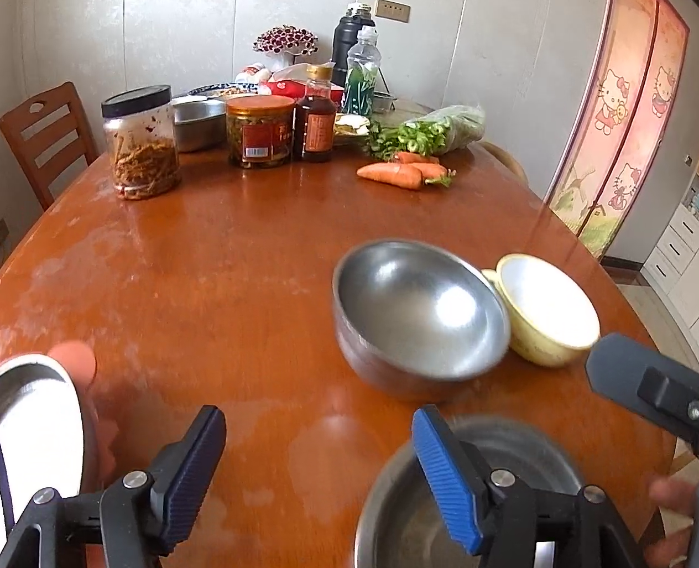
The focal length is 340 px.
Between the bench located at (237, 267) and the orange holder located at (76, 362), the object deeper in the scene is the bench.
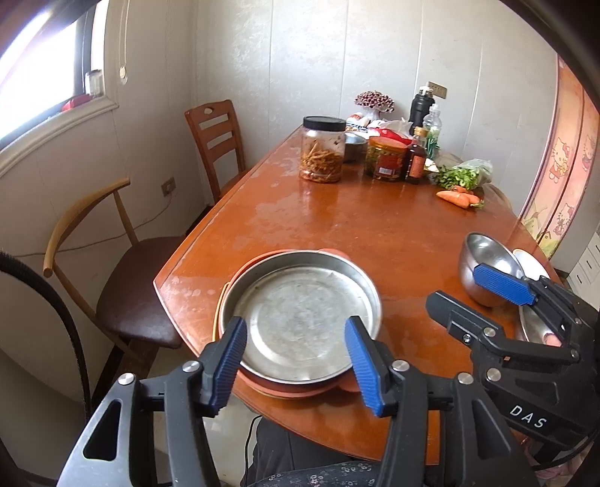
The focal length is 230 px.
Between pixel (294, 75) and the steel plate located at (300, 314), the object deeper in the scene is pixel (294, 75).
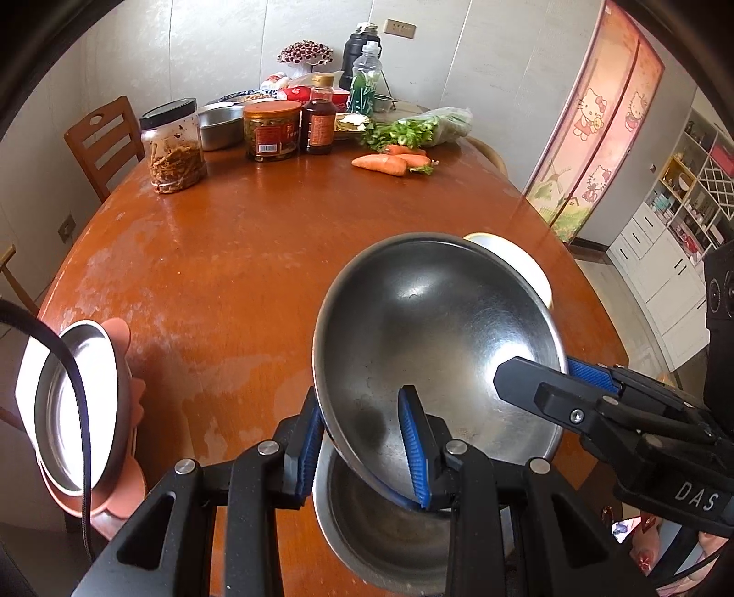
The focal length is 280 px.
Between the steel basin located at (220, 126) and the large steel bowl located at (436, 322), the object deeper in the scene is the steel basin.
